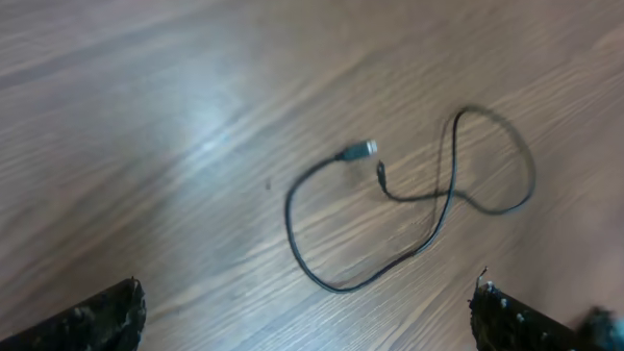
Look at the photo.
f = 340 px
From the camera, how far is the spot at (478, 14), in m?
~0.424 m
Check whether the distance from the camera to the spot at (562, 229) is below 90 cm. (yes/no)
yes
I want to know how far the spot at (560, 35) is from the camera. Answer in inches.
~19.1 in
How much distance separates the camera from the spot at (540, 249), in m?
~0.471 m
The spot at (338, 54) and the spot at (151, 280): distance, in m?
~0.278 m
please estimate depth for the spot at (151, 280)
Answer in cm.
~28.6 cm
